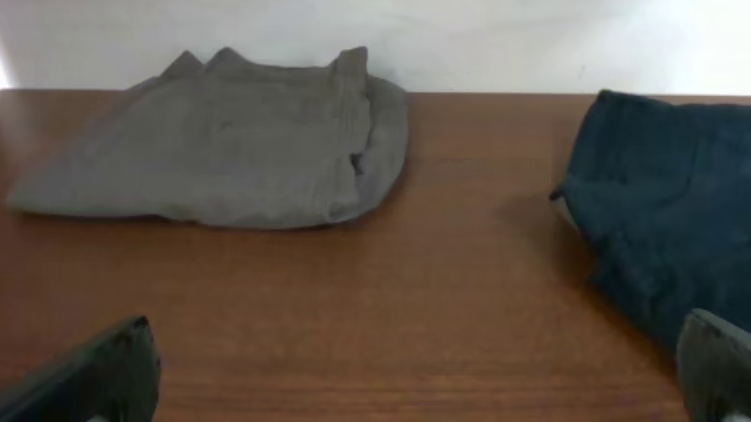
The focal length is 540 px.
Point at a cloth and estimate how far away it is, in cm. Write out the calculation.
Location: (241, 144)
Endpoints: (72, 141), (406, 137)
Span in pixels = √((406 - 72)² + (141 - 137)²) = 334 px
Actual span ≈ 30.3 cm
Depth = focal length × actual span / span in pixels = 540 × 30.3 / 334 = 49.0 cm
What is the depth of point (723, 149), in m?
0.468
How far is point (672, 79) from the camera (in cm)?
61.6
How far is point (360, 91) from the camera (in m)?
0.525
